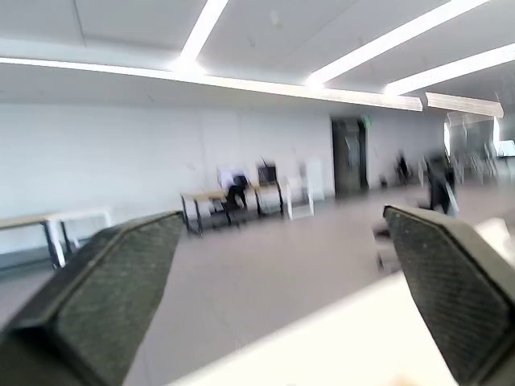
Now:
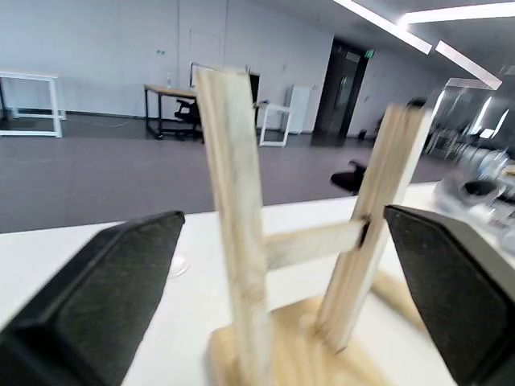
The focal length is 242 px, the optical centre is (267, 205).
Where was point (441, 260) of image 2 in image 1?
on the gripper
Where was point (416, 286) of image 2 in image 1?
on the gripper
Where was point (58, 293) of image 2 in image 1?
on the gripper
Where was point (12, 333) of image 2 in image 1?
on the gripper
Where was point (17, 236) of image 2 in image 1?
out of view
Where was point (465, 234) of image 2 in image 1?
on the gripper
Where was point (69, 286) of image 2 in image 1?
on the gripper
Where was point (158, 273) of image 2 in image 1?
on the gripper
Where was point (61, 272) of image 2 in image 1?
on the gripper
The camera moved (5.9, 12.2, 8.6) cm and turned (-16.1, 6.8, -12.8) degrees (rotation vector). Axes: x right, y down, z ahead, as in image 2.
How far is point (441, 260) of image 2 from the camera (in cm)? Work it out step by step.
In image 1: it moves with the camera, so can't triangulate
Depth by eye ≈ 6.7 cm
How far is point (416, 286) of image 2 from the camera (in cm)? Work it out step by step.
In image 1: it moves with the camera, so can't triangulate
Depth by eye ≈ 7.8 cm
